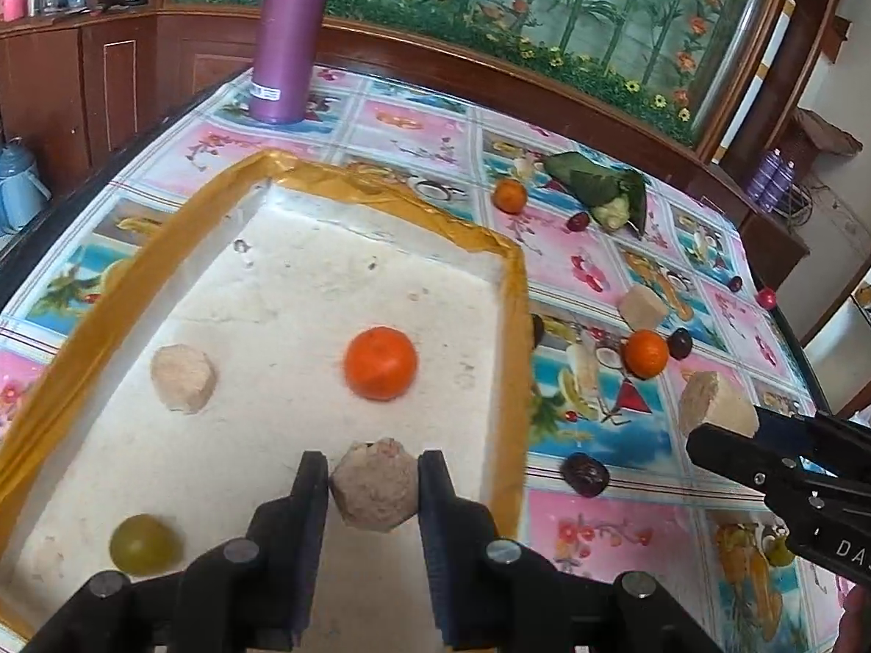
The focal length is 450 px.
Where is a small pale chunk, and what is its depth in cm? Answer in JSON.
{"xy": [376, 480], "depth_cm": 11.2}
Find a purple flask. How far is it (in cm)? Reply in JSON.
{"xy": [296, 23], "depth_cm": 34.1}
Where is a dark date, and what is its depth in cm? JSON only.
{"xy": [584, 475], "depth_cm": 20.6}
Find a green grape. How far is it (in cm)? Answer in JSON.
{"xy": [142, 543], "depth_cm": 13.7}
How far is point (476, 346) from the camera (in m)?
0.262
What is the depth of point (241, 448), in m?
0.191
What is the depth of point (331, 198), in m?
0.287
